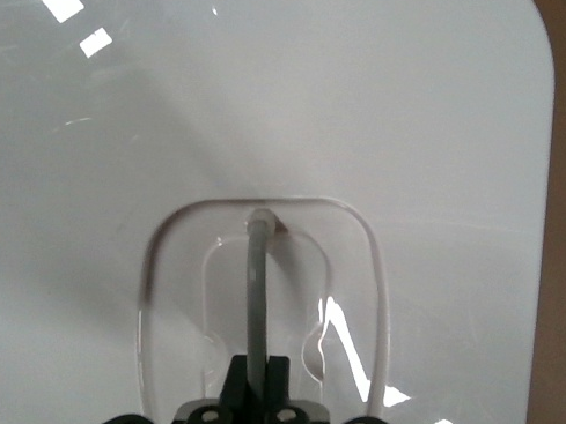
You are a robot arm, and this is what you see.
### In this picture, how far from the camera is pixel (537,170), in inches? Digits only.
7.8

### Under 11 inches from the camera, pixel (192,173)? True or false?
true

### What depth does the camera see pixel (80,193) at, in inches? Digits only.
7.6

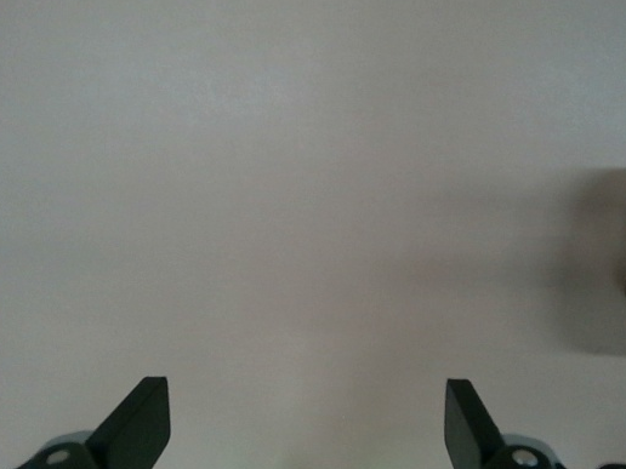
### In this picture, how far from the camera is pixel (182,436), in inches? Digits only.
28.6

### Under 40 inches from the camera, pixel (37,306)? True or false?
true

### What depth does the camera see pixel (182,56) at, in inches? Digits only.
23.9

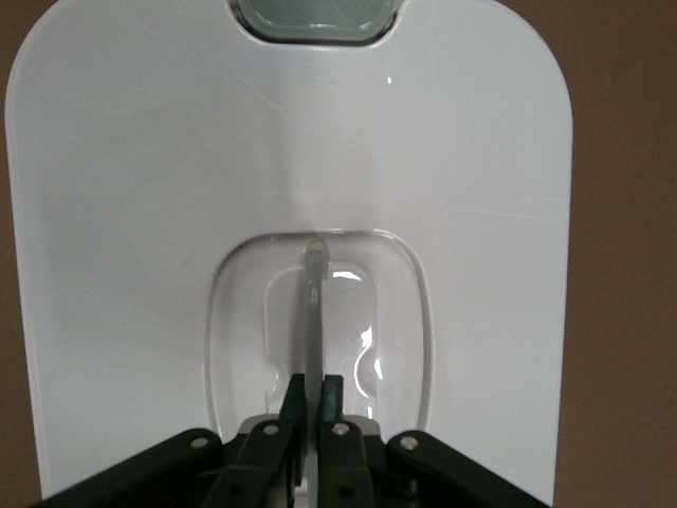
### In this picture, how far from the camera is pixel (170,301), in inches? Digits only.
6.8

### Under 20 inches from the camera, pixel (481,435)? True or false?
true

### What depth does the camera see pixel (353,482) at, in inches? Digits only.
3.5

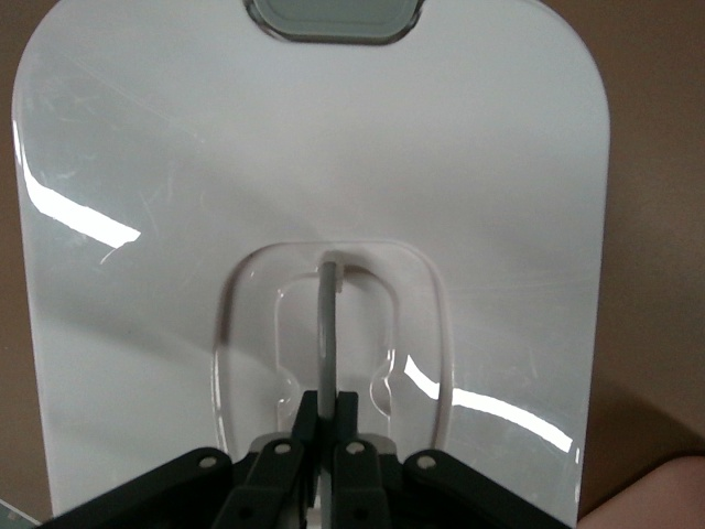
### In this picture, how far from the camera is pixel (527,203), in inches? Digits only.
7.8

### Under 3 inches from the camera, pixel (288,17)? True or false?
false

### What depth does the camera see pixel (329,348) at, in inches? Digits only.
6.4

